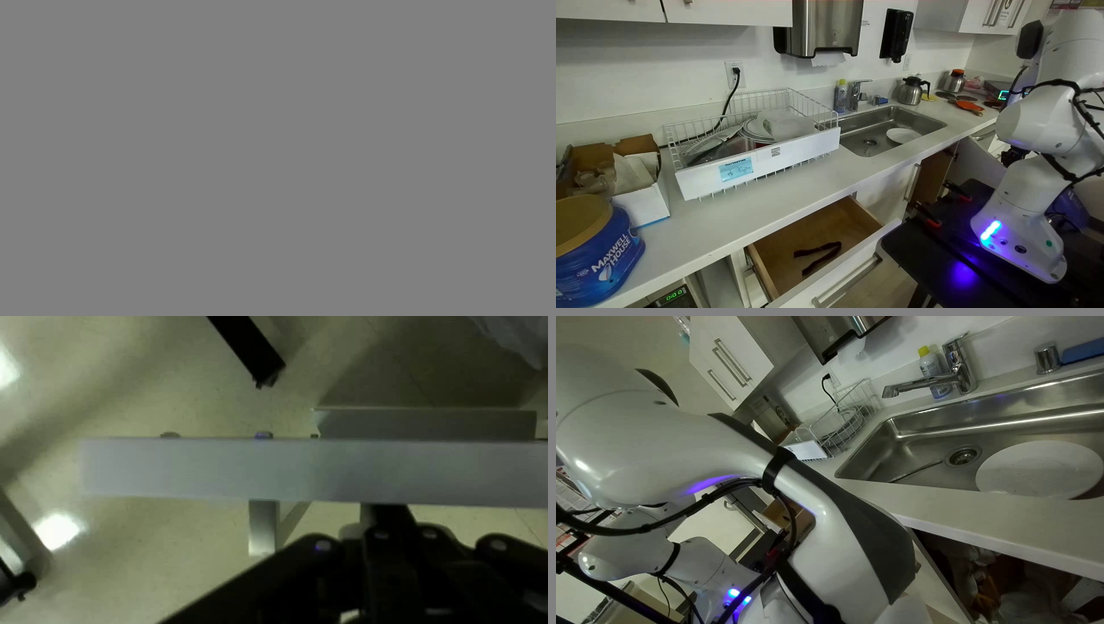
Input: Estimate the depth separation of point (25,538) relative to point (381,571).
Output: 40.7 inches
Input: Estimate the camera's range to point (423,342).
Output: 36.6 inches
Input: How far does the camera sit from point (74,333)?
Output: 41.3 inches
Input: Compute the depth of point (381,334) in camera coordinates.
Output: 37.1 inches
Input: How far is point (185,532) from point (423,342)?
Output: 28.7 inches
